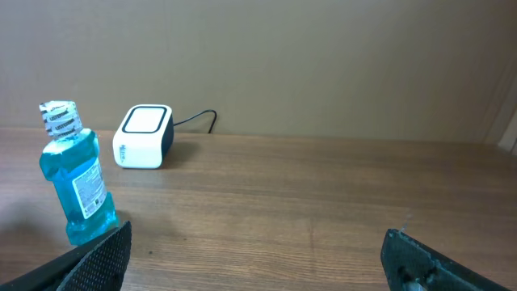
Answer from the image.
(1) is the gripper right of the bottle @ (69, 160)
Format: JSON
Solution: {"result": true}
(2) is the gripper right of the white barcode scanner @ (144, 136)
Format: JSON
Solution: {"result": true}
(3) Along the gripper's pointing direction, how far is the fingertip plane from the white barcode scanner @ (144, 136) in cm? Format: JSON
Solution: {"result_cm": 36.4}
